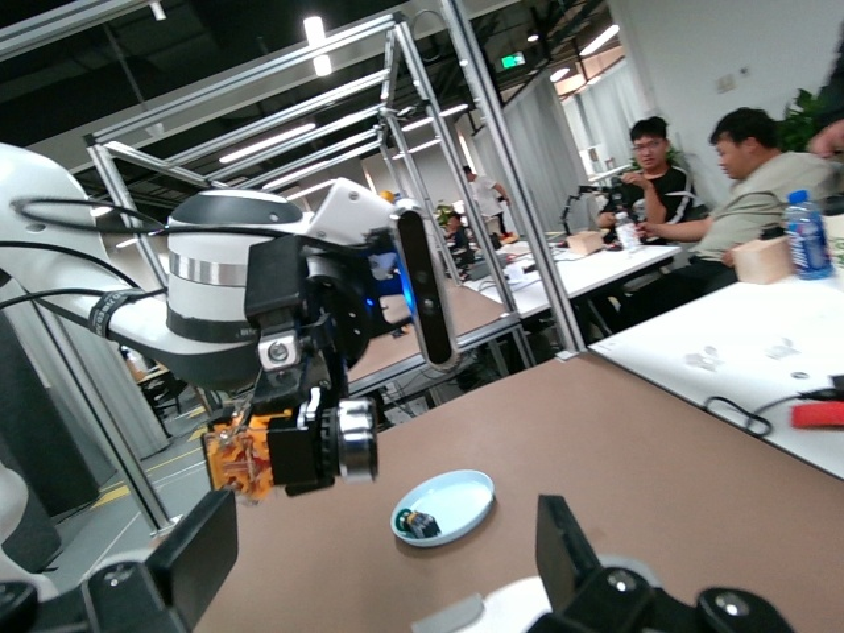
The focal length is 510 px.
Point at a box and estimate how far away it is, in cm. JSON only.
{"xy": [760, 260], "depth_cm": 128.4}
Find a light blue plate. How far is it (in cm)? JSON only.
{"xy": [455, 497], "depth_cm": 88.8}
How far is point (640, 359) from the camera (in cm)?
115.6
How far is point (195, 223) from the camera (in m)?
0.368
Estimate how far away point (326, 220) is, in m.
0.360
